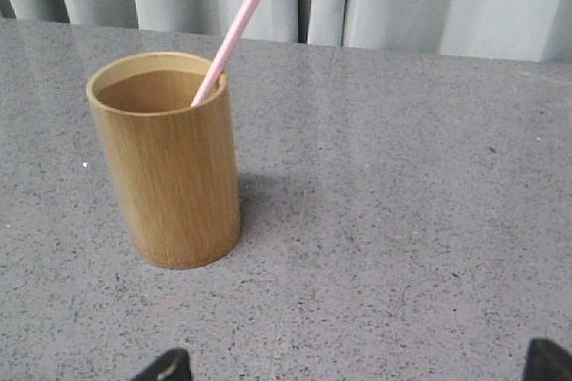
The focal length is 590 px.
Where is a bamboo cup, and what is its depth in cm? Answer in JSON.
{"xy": [170, 149], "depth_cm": 35.1}
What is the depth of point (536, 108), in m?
0.617
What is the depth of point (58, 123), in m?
0.549
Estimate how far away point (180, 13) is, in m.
0.701
